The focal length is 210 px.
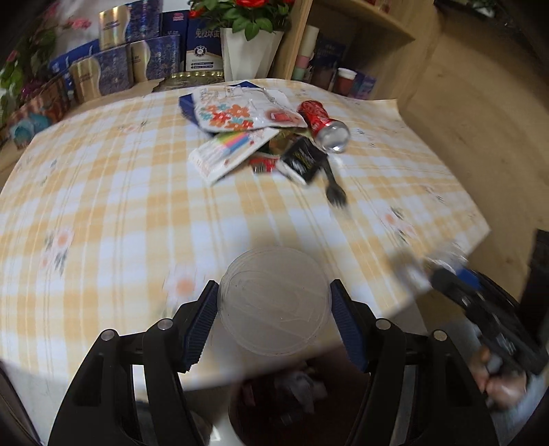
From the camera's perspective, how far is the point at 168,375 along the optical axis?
47 mm

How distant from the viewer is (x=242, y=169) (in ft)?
0.84

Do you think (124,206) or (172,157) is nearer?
(124,206)

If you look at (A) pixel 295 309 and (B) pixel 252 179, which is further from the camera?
(B) pixel 252 179

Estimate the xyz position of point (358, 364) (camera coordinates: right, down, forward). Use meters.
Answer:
(0.032, 0.050, 0.061)

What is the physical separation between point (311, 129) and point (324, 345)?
30.6 centimetres

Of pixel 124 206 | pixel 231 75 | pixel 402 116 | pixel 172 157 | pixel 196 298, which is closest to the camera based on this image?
pixel 196 298

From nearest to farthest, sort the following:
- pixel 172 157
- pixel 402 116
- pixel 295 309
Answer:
pixel 295 309 → pixel 172 157 → pixel 402 116

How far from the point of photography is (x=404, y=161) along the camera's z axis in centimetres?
38.8

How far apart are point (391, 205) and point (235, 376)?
0.30m

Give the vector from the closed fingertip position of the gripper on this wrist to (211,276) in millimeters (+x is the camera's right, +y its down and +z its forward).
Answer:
(-53, 7, 45)

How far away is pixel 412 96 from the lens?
57.5 cm

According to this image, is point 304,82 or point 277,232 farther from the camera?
point 304,82

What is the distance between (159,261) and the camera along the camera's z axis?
0.563 ft

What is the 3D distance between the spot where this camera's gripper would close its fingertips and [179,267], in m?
0.09

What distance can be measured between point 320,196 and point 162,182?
0.19 m

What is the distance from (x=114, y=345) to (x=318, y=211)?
0.23 m

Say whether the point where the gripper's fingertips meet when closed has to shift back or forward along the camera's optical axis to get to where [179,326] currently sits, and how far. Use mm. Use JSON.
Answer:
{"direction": "back", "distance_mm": 57}

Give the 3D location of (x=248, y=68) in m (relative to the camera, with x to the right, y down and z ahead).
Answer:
(-0.066, -0.428, 0.446)

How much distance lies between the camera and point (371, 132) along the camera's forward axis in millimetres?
425

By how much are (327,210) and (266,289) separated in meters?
0.16

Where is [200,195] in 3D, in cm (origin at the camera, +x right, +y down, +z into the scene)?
(-8.0, -3.6, 22.2)

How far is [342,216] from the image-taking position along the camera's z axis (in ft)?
0.81

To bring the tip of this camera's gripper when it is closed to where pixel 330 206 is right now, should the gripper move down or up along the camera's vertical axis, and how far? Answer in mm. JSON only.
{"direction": "up", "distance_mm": 61}

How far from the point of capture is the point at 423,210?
0.30m

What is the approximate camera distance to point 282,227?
0.22m

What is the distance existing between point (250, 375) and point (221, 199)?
176mm
